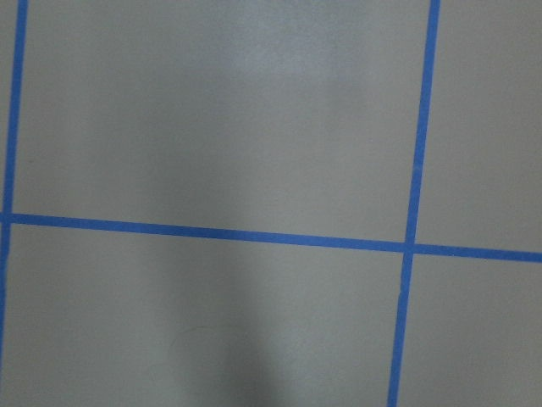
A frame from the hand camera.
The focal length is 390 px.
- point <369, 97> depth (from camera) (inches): 14.4
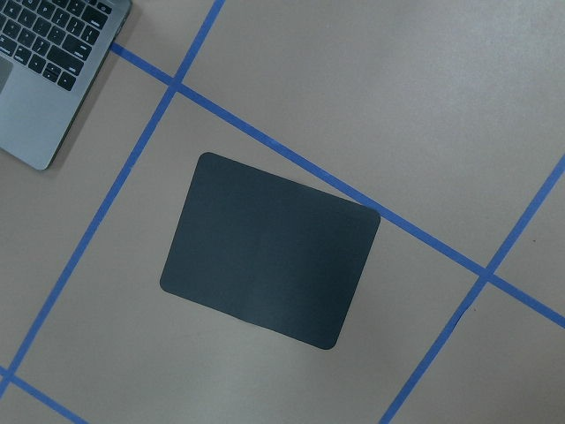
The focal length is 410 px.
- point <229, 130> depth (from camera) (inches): 17.4
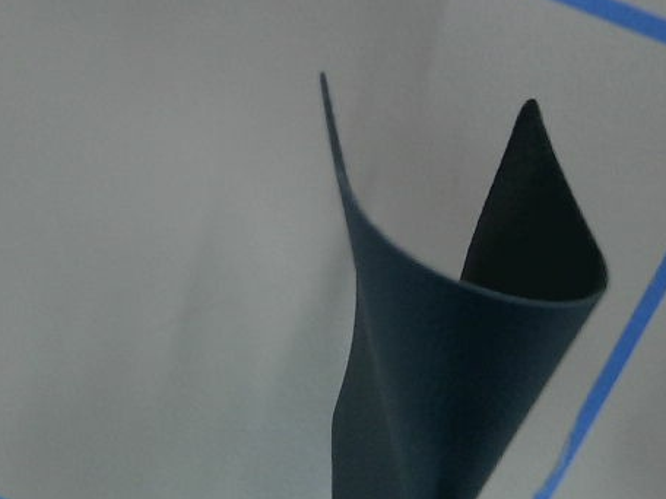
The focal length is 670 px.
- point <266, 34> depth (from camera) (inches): 12.7
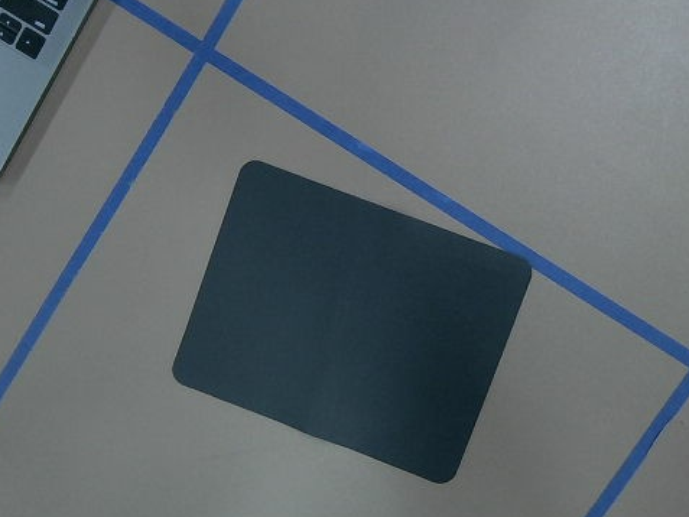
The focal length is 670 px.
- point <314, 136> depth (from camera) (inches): 17.7
